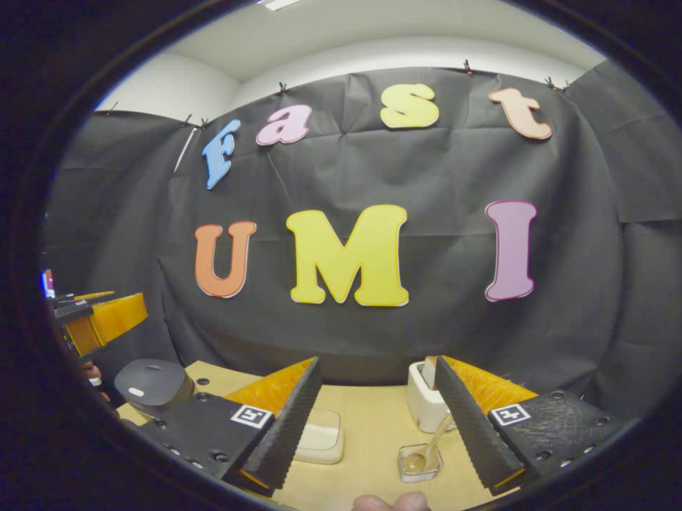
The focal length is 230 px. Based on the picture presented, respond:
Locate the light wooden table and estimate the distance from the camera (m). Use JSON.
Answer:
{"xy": [362, 425], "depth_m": 0.450}

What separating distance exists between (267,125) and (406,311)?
947 mm

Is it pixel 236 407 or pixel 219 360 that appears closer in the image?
pixel 236 407

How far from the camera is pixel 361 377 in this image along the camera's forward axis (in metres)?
0.636

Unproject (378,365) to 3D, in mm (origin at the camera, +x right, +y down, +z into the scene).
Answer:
(102, 362, 609)

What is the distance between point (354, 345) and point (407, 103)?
2.971ft

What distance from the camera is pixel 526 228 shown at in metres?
0.458

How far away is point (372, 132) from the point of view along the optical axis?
0.656m

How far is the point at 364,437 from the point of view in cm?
39.5

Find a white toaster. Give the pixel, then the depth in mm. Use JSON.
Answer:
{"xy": [423, 397], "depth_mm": 383}

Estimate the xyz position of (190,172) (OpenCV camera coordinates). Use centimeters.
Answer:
(-75.6, -47.8, 91.1)

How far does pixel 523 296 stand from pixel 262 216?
846mm

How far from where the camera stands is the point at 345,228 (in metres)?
0.642

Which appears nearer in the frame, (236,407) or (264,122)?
(236,407)

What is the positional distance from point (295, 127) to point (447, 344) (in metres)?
0.969

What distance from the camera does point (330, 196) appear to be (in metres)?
0.665

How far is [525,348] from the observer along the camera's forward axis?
18.86 inches

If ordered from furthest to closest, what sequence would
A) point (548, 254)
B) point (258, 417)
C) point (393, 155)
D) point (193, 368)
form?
point (193, 368) > point (393, 155) > point (548, 254) > point (258, 417)

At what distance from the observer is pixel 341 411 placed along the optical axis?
1.726 ft

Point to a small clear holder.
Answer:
(419, 462)

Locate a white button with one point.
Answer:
(136,392)
